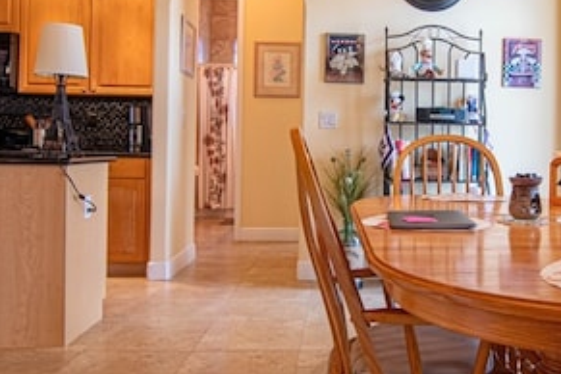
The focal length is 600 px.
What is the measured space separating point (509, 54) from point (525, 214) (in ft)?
8.94

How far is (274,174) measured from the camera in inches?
226

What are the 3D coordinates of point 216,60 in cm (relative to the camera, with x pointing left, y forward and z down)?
(68, 687, -143)

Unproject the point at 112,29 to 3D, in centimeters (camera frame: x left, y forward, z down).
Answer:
(117, 452, -114)

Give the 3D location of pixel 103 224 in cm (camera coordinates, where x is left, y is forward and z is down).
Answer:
(88, 332, 18)

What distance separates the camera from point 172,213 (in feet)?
14.2

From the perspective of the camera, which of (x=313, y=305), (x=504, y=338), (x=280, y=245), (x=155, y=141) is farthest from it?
(x=280, y=245)

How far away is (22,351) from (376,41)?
104 inches

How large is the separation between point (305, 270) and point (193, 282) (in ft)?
2.42

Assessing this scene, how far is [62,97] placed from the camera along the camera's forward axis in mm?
3429

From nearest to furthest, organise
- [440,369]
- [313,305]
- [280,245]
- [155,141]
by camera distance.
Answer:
[440,369] < [313,305] < [155,141] < [280,245]

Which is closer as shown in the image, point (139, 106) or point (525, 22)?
point (525, 22)

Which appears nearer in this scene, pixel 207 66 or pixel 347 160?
pixel 347 160

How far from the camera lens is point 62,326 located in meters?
2.97

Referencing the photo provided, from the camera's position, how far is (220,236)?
6.05m

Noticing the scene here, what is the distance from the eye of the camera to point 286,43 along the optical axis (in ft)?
18.8

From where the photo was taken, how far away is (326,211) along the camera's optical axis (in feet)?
4.34

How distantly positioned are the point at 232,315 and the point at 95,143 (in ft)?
6.86

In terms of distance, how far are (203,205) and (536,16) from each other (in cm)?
470

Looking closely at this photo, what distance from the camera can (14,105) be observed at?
4.95 metres

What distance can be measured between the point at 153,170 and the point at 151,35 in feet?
3.34

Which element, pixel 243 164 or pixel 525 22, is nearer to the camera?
pixel 525 22

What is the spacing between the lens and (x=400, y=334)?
1538mm
